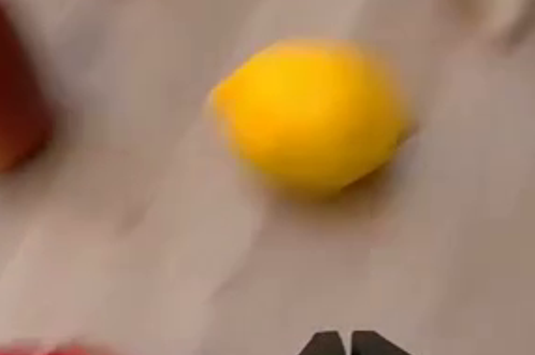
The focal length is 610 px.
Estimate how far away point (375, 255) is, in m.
0.238
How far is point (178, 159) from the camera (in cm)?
26.4
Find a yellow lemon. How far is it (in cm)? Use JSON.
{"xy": [307, 105], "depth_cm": 21.2}
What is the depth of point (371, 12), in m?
0.275
